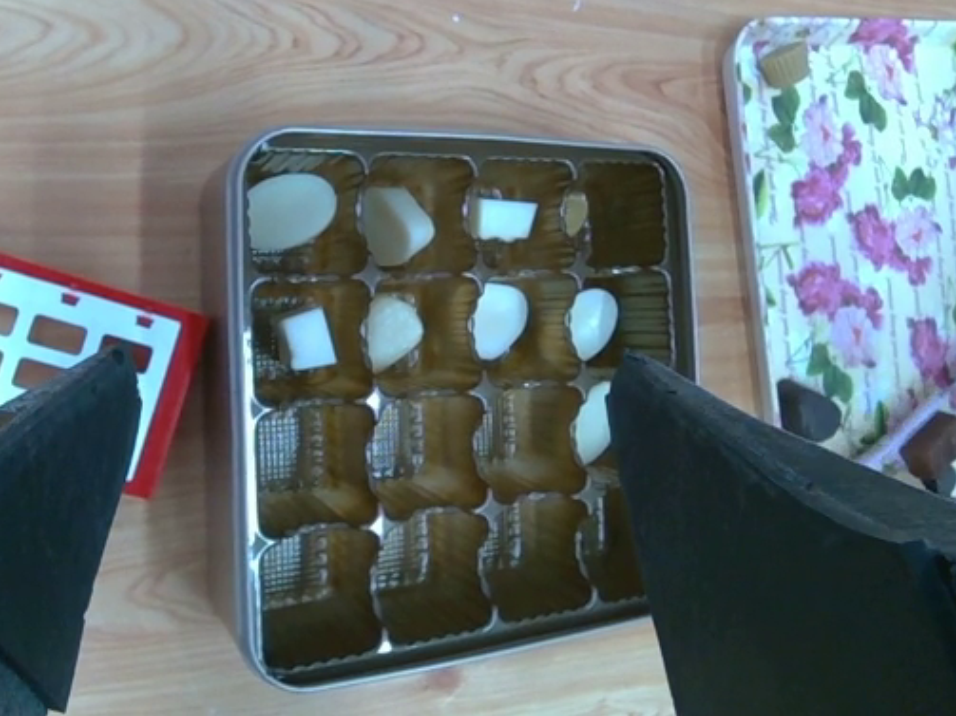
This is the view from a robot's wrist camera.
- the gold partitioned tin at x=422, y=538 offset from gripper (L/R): right 2 cm
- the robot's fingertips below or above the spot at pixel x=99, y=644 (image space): above
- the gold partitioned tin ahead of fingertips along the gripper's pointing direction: 4 cm
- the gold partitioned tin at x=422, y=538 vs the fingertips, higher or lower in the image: lower
